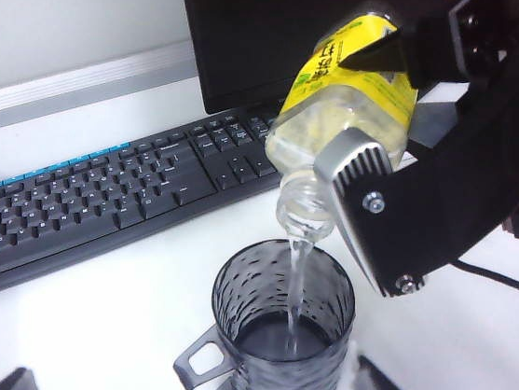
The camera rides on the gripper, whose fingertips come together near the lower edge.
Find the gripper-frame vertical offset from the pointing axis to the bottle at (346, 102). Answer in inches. Move 1.0 in up.
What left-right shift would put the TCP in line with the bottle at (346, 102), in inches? 2.4 in to the right, approximately.
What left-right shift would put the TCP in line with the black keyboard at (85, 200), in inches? 5.5 in to the left, approximately.
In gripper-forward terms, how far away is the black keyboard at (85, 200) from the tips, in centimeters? 30.1 cm forward.
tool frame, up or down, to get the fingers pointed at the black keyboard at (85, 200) Move the gripper down.
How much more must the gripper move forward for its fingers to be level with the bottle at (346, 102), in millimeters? Roughly 129 mm ahead of the tips.
